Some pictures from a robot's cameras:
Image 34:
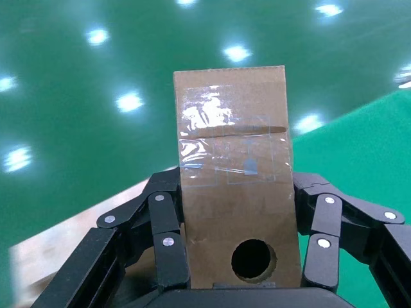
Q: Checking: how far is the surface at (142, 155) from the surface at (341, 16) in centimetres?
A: Roughly 64.0 cm.
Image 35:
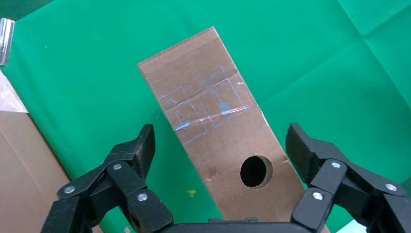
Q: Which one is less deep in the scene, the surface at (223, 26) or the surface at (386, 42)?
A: I'd say the surface at (223, 26).
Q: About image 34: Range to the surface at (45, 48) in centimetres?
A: Somewhere near 79.9 cm.
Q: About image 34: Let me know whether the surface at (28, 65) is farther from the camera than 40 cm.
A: yes
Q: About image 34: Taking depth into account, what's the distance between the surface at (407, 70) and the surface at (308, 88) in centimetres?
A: About 23.6 cm.
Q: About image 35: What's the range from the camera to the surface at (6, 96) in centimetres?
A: Estimated at 31.9 cm.
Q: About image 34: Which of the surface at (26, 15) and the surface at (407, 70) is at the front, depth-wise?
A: That would be the surface at (407, 70).
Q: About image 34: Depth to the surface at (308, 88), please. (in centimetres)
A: It's about 67.9 cm away.
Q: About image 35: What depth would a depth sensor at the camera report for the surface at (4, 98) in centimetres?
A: Estimated at 31.9 cm.
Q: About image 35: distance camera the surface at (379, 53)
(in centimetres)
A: It's roughly 40.6 cm from the lens.
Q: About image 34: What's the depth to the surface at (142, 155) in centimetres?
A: The surface at (142, 155) sits about 64.9 cm away.
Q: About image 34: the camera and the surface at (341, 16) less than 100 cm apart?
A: yes
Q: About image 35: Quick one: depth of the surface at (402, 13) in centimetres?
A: Roughly 41.2 cm from the viewpoint.
